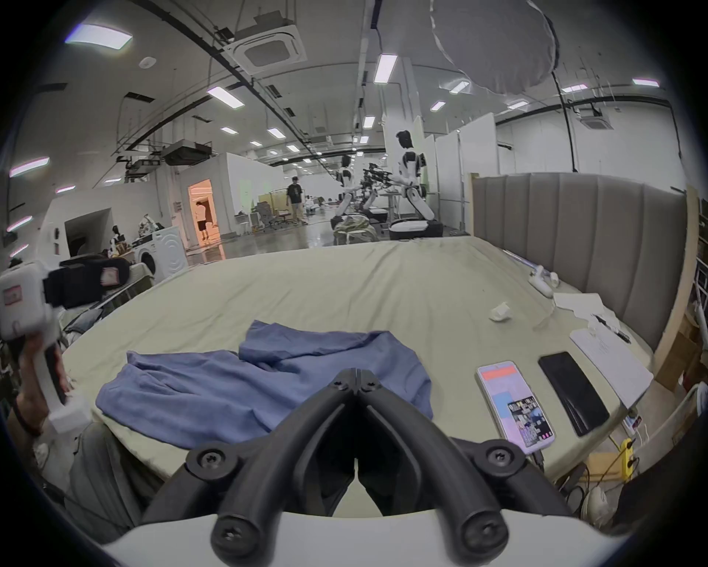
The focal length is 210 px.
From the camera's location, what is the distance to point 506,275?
1.806 feet

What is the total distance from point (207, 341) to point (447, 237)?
3.934ft

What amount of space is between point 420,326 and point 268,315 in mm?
356

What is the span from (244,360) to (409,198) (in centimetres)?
265.6

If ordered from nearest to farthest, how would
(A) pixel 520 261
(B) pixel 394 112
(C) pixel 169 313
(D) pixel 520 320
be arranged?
(D) pixel 520 320 → (C) pixel 169 313 → (A) pixel 520 261 → (B) pixel 394 112

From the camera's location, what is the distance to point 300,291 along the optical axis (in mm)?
607

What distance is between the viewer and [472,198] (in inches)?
40.33

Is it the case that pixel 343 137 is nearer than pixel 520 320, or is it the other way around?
pixel 520 320

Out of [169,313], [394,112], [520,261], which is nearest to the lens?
[169,313]

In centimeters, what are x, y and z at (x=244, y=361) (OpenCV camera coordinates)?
(-19.2, 13.7, 32.1)

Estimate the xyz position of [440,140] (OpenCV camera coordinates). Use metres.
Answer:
(1.647, -2.722, 3.156)

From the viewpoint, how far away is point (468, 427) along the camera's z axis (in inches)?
7.48

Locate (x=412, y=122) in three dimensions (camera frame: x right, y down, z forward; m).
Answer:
(1.687, -4.694, 4.770)

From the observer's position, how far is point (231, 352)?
0.349 meters

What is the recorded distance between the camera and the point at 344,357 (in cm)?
32.3

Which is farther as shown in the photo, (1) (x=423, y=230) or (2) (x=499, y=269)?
(1) (x=423, y=230)

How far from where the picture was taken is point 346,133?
7097mm

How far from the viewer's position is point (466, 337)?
343mm

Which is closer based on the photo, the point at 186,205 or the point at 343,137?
the point at 186,205

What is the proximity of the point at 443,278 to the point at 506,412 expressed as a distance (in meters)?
0.449

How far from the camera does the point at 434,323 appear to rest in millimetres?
396

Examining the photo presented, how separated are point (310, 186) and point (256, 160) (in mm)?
2697

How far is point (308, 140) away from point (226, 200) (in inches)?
159.66
